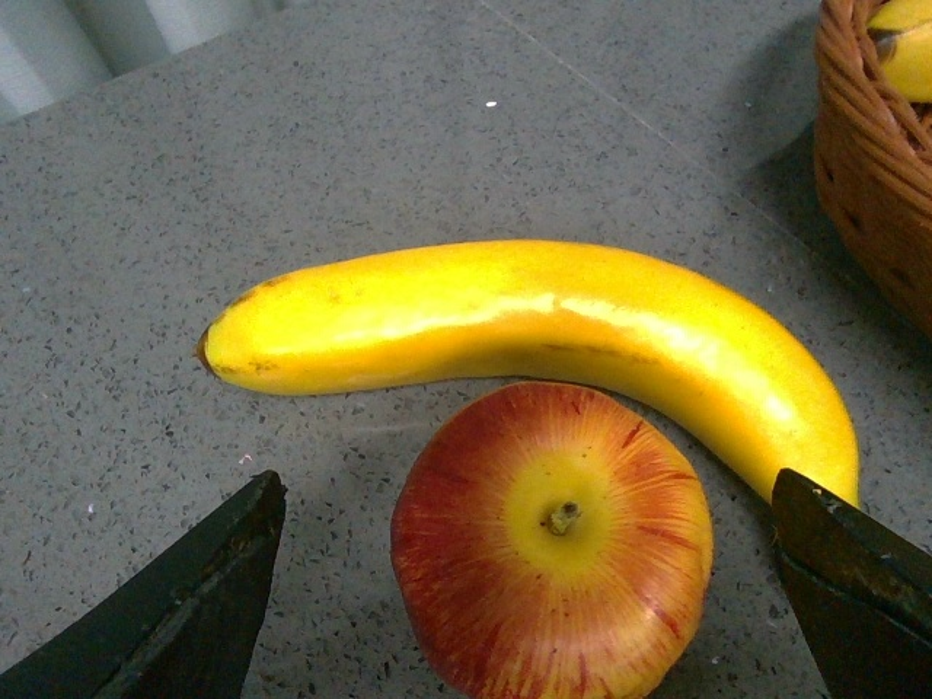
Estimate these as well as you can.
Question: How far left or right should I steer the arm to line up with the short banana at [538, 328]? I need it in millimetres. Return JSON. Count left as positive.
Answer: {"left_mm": -11}

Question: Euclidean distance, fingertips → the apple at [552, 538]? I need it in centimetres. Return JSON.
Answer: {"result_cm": 1.5}

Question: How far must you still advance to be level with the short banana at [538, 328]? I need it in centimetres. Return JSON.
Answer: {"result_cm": 6.8}

